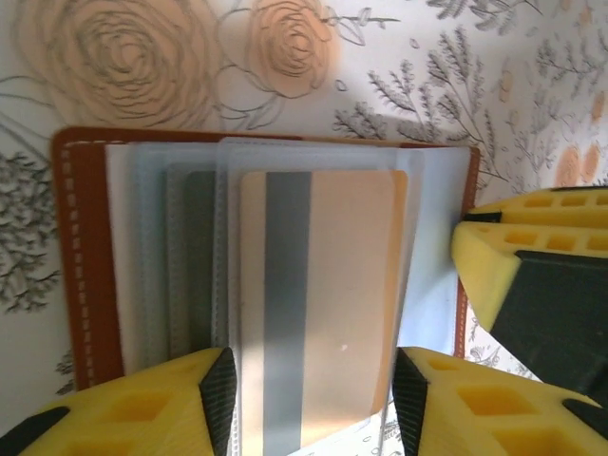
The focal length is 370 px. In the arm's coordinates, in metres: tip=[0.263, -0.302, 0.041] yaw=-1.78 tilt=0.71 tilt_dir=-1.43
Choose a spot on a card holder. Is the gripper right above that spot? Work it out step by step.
Card holder: at (90, 256)
Where the gripper would land: (290, 347)
Error right in the picture ≈ -0.043 m
Error up in the picture ≈ 0.032 m
Picture right, in the arm's axes = (cos(yaw), sin(yaw)) = (cos(-1.78), sin(-1.78)) = (-0.208, -0.978)
Picture up, in the arm's axes = (-sin(yaw), cos(yaw)) = (0.978, -0.208)
Move = error right · picture right + error up · picture up = -0.043 · (-0.208, -0.978) + 0.032 · (0.978, -0.208) = (0.040, 0.035) m
New position = tip + move = (0.263, -0.302) + (0.040, 0.035) = (0.303, -0.267) m
Distance to move = √(0.040² + 0.035²) = 0.053 m
Lined up (within 0.02 m)? 0.053 ≥ 0.02, so no
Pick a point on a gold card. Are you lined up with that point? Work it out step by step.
Gold card: at (323, 304)
Where the gripper would land: (290, 347)
Error right in the picture ≈ 0.010 m
Error up in the picture ≈ 0.010 m
Picture right, in the arm's axes = (cos(yaw), sin(yaw)) = (cos(-1.78), sin(-1.78)) = (-0.208, -0.978)
Picture up, in the arm's axes = (-sin(yaw), cos(yaw)) = (0.978, -0.208)
Move = error right · picture right + error up · picture up = 0.010 · (-0.208, -0.978) + 0.010 · (0.978, -0.208) = (0.008, -0.012) m
New position = tip + move = (0.263, -0.302) + (0.008, -0.012) = (0.271, -0.314) m
Distance to move = √(0.008² + (-0.012)²) = 0.014 m
Lined up (within 0.02 m)? 0.014 < 0.02, so yes
